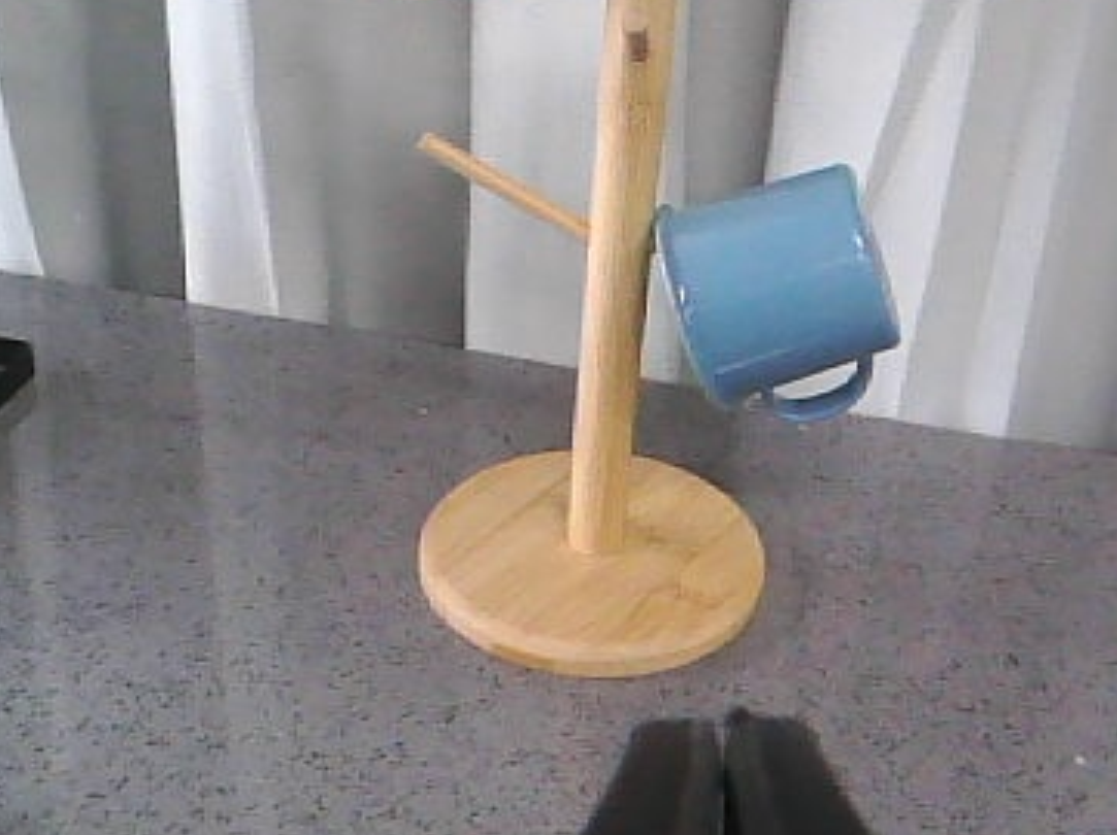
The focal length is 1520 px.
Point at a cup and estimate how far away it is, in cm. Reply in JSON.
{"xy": [775, 273], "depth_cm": 49.1}
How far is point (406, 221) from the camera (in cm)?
72.7
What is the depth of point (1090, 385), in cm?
70.4
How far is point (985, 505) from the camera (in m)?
0.655
